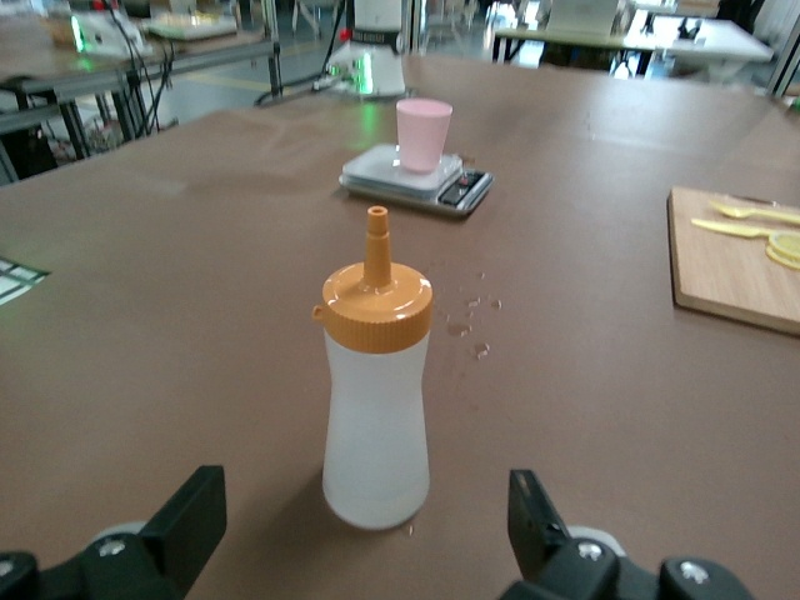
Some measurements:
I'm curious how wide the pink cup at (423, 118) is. 6.7 centimeters
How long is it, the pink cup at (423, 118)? 10.1 centimeters
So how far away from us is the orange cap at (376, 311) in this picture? 21.9 centimeters
